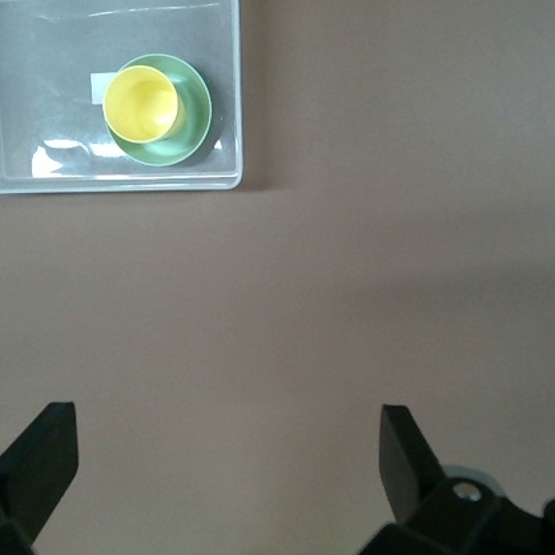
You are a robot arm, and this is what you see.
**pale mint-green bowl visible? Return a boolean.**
True

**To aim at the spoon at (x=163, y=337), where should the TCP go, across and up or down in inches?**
I'd need a view that shows the spoon, and this one doesn't.

